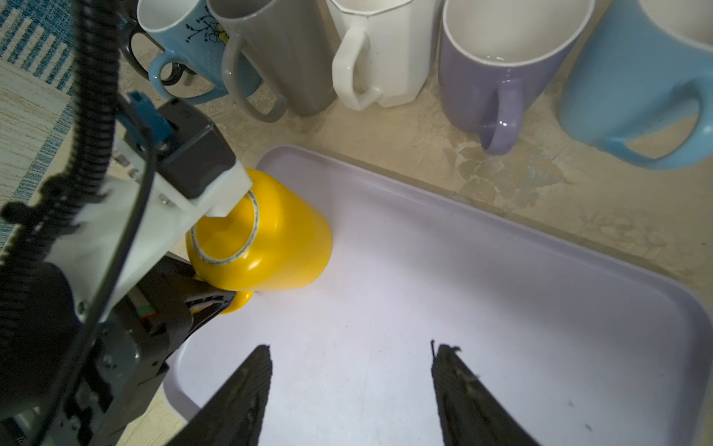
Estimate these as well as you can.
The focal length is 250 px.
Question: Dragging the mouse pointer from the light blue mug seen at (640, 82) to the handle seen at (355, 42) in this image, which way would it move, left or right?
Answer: Left.

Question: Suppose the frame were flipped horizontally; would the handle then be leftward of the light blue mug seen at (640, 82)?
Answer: No.

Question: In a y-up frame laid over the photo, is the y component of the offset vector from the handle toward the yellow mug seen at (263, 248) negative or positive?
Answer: Negative.

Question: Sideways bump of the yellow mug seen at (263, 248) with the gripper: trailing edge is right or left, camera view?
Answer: Right.

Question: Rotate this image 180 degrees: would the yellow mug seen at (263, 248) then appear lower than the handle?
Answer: No.

